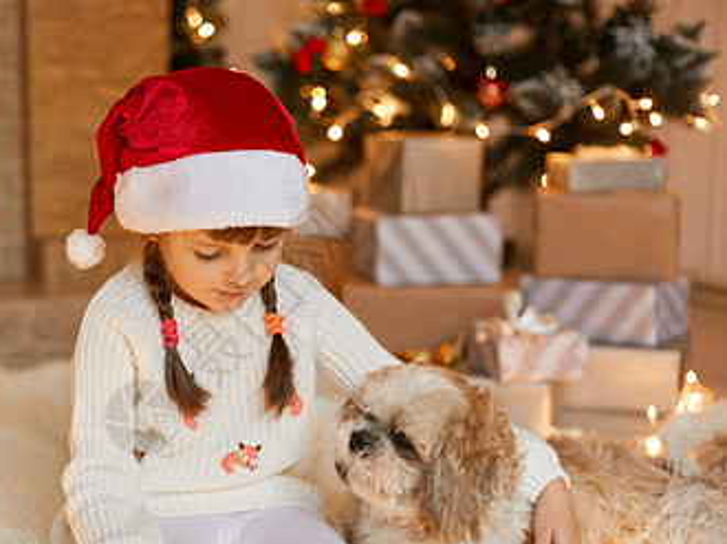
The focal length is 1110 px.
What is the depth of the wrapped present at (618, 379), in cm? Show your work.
Edge pixels: (557, 384), (679, 391)
Real size ≈ 21.9 cm
Size in the image = √((679 − 557)² + (391 − 384)²) = 122 px
Distance from the camera = focal length × real size / size in the image = 1110 × 21.9 / 122 = 199.3 cm
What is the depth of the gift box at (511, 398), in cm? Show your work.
Edge pixels: (465, 378), (552, 388)
Real size ≈ 15.1 cm
Size in the image = √((552 − 465)² + (388 − 378)²) = 88 px
Distance from the camera = focal length × real size / size in the image = 1110 × 15.1 / 88 = 190.5 cm
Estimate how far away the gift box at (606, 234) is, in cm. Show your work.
Edge pixels: (533, 236), (680, 236)
Real size ≈ 28.3 cm
Size in the image = 680 − 533 = 147 px
Distance from the camera = focal length × real size / size in the image = 1110 × 28.3 / 147 = 213.7 cm
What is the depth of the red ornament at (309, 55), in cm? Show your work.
Edge pixels: (319, 37), (297, 71)
Real size ≈ 10.3 cm
Size in the image = √((319 − 297)² + (71 − 37)²) = 40 px
Distance from the camera = focal length × real size / size in the image = 1110 × 10.3 / 40 = 285.8 cm
